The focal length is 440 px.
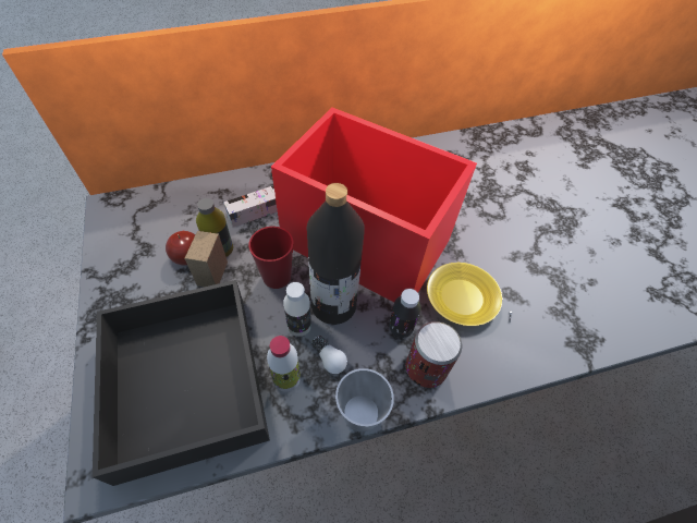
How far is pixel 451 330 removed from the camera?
2.325 ft

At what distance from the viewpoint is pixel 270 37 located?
0.885m

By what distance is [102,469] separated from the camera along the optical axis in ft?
1.970

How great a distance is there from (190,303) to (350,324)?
0.299m

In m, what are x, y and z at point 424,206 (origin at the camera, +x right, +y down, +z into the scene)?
(0.155, -0.113, 0.904)

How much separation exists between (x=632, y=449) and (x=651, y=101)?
1114 millimetres

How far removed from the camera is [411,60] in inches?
40.39

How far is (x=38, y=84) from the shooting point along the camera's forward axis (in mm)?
820

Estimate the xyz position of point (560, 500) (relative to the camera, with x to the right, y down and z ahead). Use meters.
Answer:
(0.669, 0.756, 1.414)

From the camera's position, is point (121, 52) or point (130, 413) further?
point (121, 52)

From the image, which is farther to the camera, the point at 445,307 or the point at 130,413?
the point at 445,307

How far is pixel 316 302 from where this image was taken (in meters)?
0.788

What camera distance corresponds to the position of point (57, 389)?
154.2 cm

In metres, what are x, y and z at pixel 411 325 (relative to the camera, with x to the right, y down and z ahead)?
(0.111, 0.113, 0.782)

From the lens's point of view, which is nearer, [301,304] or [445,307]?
[301,304]

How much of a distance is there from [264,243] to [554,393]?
4.265 ft

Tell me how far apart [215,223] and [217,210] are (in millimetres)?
26

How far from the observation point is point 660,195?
3.479ft

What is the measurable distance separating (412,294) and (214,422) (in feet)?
1.282

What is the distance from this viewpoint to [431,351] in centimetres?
68.6

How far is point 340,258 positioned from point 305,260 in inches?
10.49
